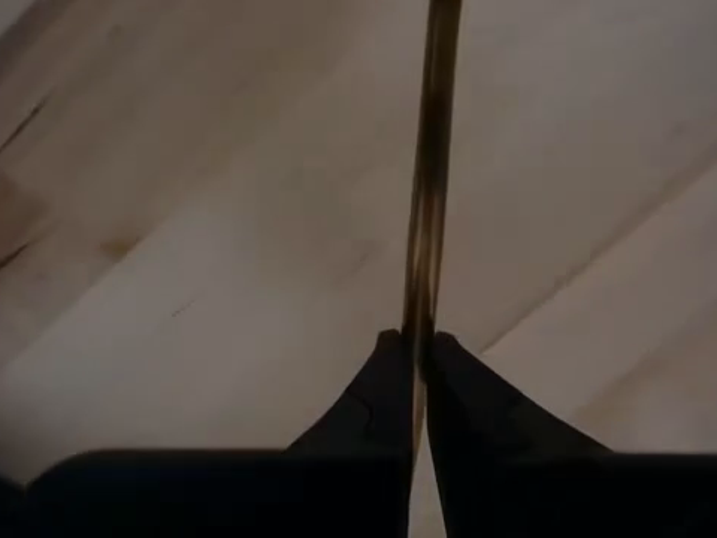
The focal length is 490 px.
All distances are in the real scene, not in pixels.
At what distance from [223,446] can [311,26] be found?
0.388 ft

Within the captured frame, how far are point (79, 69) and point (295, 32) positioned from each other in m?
0.046

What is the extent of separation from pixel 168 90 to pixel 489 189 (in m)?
0.082

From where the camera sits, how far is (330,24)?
0.356 feet

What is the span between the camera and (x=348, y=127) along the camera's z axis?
11.8 centimetres

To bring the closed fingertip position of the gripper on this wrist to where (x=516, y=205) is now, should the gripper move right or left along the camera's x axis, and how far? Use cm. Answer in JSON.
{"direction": "right", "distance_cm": 2.9}

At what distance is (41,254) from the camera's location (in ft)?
0.381

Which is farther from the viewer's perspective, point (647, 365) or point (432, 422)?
point (647, 365)

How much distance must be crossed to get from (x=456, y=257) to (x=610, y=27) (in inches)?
2.75

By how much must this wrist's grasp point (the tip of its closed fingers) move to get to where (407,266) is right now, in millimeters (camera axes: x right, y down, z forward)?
(-1, -21, 26)

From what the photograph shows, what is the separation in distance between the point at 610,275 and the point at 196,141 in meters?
0.125

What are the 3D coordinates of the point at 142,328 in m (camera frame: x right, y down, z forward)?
(-0.056, 0.015, 0.128)

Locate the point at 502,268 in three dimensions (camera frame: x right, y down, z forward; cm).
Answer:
(4.2, 0.0, 14.0)

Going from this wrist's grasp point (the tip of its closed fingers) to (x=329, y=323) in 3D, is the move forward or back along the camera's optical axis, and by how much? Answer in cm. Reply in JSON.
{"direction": "forward", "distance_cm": 2.9}

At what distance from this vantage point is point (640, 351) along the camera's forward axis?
16.2 cm

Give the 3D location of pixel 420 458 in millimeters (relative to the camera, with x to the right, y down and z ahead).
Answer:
(21, 65, 165)

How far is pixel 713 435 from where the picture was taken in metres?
0.187

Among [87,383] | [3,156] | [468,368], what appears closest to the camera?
[468,368]

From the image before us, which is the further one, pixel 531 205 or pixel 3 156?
pixel 531 205

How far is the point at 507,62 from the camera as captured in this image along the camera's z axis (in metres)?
0.118

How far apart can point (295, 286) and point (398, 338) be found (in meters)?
0.041

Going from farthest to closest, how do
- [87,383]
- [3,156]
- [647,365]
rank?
[647,365] > [87,383] > [3,156]

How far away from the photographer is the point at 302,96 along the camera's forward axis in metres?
0.113

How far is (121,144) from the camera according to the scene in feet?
0.363

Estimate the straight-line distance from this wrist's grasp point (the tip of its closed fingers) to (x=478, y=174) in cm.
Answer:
5.2

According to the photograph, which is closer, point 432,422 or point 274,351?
point 432,422

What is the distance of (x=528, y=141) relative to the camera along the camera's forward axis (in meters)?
0.127
